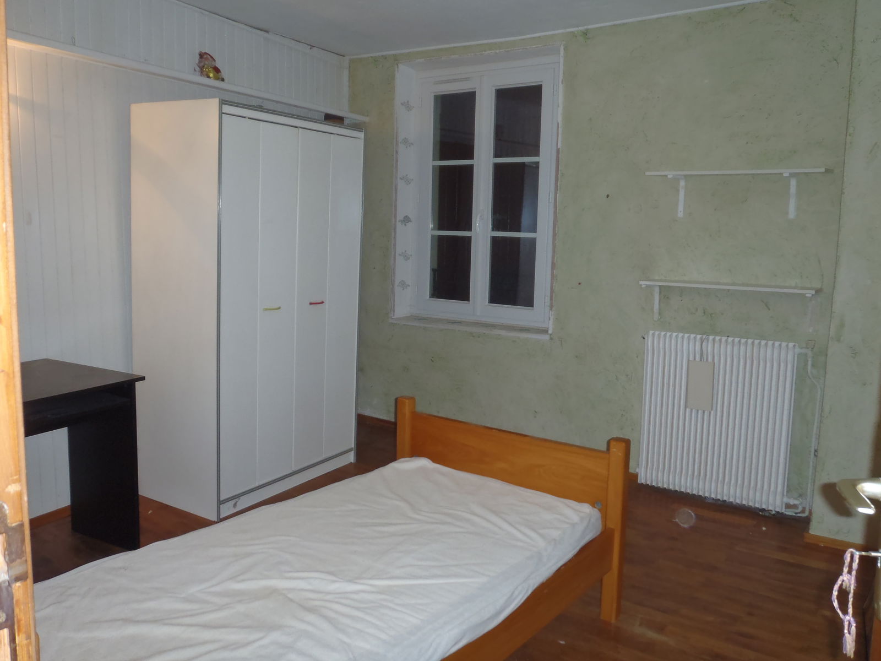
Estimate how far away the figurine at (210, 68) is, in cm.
362.3
